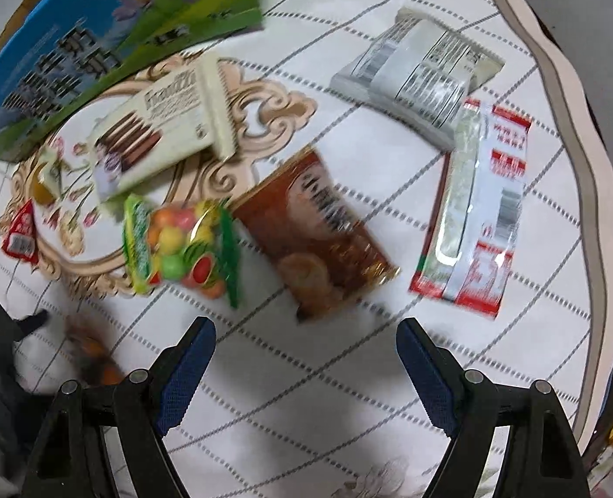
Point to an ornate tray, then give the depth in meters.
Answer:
(259, 122), 0.135 meters

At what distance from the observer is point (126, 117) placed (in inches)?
5.24

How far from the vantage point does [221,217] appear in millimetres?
141

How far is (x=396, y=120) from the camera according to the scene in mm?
125

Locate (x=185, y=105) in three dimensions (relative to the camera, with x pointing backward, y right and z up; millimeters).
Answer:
(-133, -73, 87)

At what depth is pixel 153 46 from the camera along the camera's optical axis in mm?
123

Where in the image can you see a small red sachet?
(20,236)

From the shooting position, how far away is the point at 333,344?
0.14m

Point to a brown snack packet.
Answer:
(320, 236)

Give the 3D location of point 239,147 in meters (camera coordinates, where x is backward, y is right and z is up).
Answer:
(-0.137, -0.037, 0.056)

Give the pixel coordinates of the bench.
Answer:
[350, 388]

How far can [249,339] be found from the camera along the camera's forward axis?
0.483ft

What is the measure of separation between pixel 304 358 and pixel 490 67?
0.702 ft

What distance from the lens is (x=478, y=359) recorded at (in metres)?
0.12

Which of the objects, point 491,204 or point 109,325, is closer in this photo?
point 491,204

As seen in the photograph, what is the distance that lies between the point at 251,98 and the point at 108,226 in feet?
0.44

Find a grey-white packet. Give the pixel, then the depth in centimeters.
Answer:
[419, 70], 11.5 centimeters

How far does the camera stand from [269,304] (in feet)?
0.48

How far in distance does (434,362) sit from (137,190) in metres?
0.19

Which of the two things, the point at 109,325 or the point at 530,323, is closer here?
the point at 530,323

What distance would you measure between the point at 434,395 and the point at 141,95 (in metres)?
0.22

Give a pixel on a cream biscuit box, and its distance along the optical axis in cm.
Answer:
(158, 126), 13.4 cm
